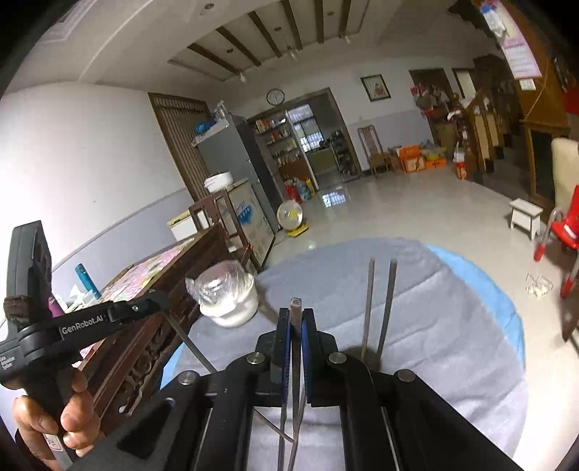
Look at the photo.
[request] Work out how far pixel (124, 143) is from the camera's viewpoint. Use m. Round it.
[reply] Pixel (124, 143) appears at a camera distance of 1.52 m.
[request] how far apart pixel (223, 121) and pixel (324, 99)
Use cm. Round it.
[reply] The segment joining pixel (223, 121) and pixel (324, 99) has a length of 255 cm.
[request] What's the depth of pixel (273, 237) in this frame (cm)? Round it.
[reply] The depth of pixel (273, 237) is 300 cm.
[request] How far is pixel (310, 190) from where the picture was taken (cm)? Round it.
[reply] Relative to the camera, pixel (310, 190) sits at a depth of 439 cm.
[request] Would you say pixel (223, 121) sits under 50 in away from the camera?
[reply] no
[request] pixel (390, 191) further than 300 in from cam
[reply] no
